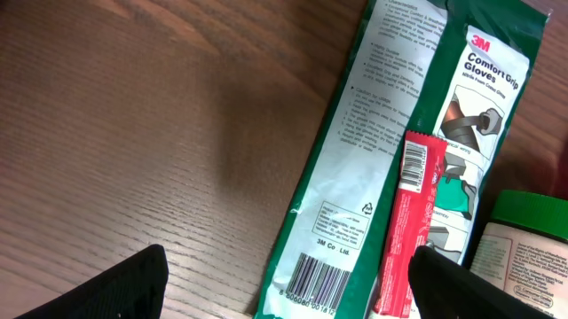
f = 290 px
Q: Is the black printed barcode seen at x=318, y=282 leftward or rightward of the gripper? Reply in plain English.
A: To grasp the black printed barcode seen at x=318, y=282, the jaws have to slide right.
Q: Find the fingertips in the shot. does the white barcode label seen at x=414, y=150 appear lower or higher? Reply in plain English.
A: In the shot, the white barcode label seen at x=414, y=150 appears higher than the fingertips.
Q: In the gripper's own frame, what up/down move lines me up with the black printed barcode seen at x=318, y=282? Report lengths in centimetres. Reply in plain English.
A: The TCP, moving up or down in the gripper's own frame to center on the black printed barcode seen at x=318, y=282, needs to go 8.5 centimetres down.
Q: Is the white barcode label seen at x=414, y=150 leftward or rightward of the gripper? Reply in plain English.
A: To grasp the white barcode label seen at x=414, y=150, the jaws have to slide right.
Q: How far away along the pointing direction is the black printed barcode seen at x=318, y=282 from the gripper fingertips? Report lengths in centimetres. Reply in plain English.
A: The fingertips would draw level with the black printed barcode seen at x=318, y=282 after a forward move of 6.5 centimetres.
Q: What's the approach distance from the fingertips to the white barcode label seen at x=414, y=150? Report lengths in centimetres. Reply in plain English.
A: Depth-wise, along the approach, the white barcode label seen at x=414, y=150 lies in front of the fingers by 10.7 centimetres.
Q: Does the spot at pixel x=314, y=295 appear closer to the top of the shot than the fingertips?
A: No.
